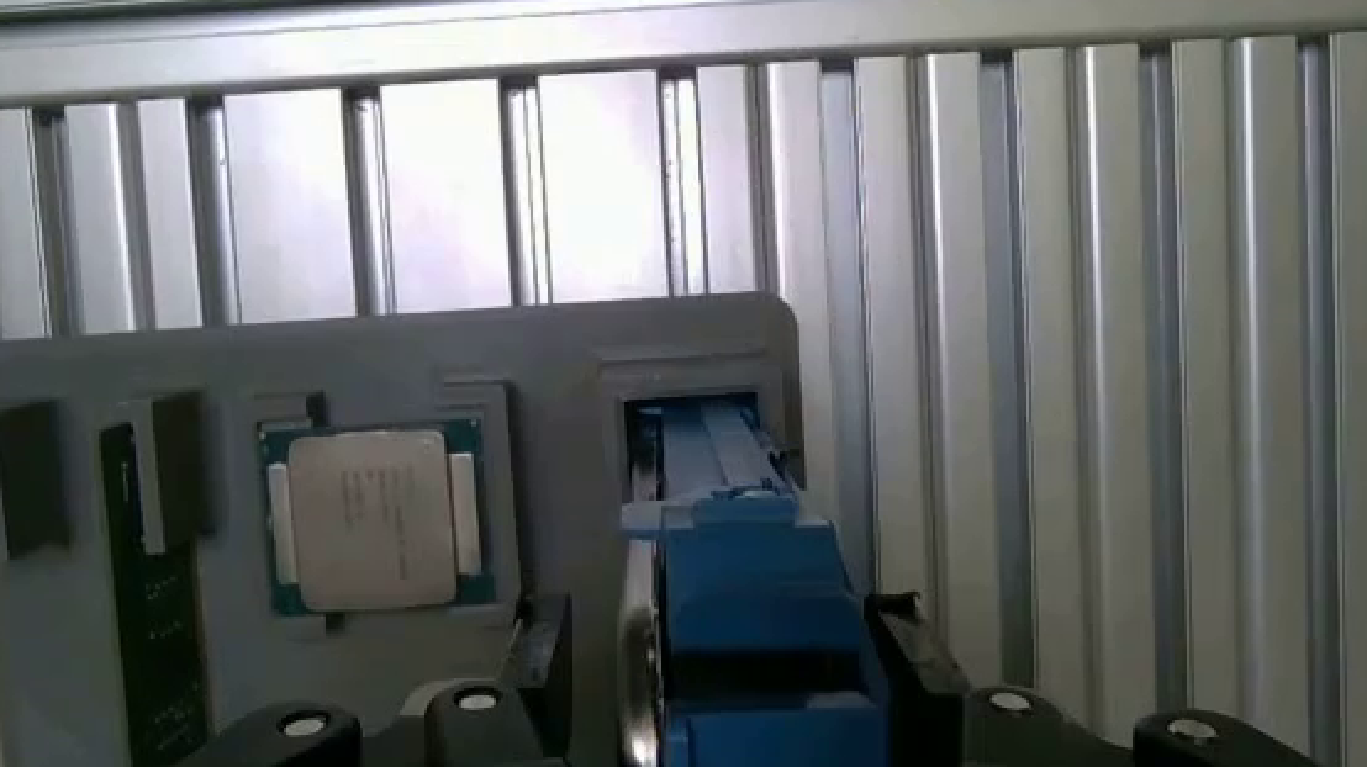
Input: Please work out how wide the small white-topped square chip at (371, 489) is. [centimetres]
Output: About 3.7 centimetres
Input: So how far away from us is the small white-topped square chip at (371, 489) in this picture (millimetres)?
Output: About 223 millimetres
